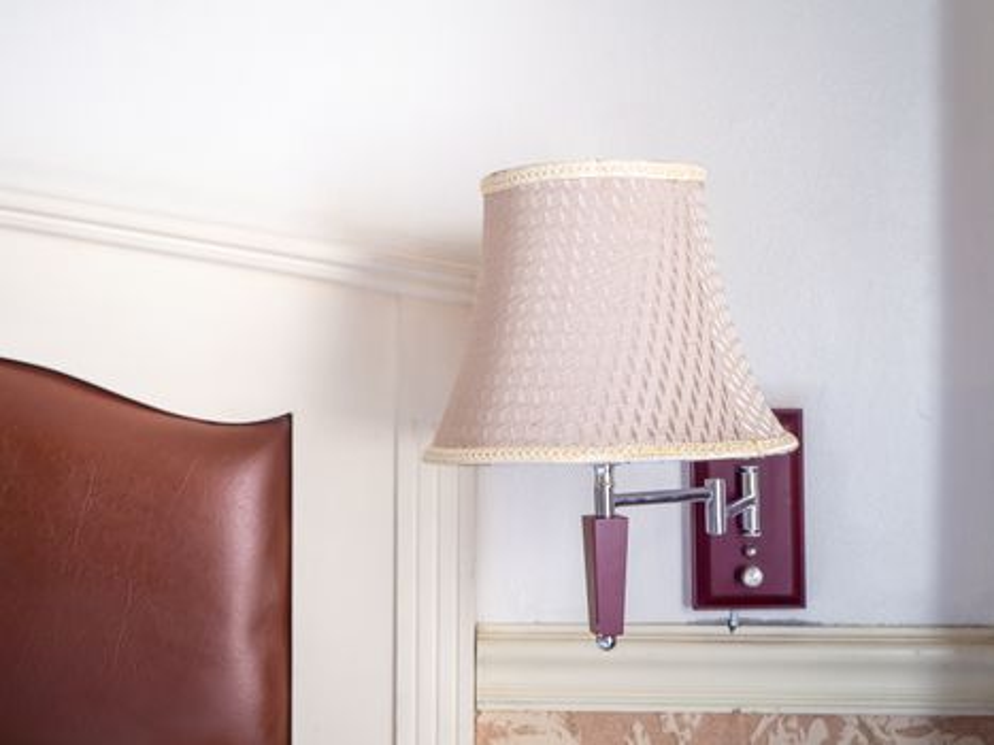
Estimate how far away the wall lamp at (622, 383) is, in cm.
79.2
